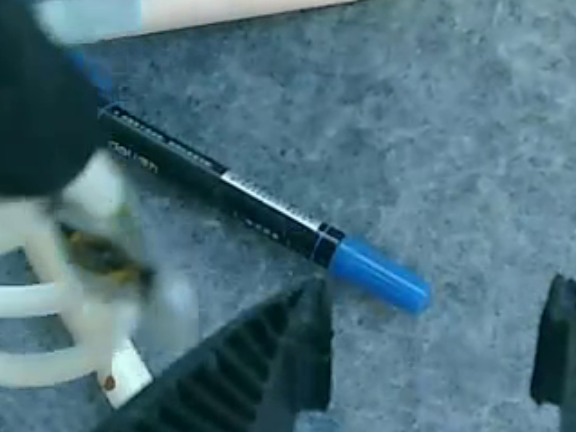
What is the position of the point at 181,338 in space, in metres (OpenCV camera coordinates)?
(-0.027, 0.031, 0.217)

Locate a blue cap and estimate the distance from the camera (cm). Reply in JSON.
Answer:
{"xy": [381, 275], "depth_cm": 20.7}

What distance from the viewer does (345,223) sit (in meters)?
0.220

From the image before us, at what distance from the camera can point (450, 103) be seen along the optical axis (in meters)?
0.225

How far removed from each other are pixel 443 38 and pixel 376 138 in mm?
37

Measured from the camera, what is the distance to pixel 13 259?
22.5cm

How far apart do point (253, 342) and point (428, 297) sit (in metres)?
0.107

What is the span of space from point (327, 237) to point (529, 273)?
55 millimetres

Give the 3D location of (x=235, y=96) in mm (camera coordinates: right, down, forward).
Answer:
(-15, -34, 231)

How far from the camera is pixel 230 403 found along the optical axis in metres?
0.103

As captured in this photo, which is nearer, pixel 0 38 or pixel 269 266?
pixel 0 38

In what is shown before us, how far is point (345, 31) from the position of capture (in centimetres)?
23.3

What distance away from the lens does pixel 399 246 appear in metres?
0.217

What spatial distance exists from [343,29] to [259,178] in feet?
0.165

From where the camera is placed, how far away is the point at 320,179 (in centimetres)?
22.3

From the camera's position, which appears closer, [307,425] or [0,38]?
[0,38]

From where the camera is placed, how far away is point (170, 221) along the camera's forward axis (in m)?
0.224
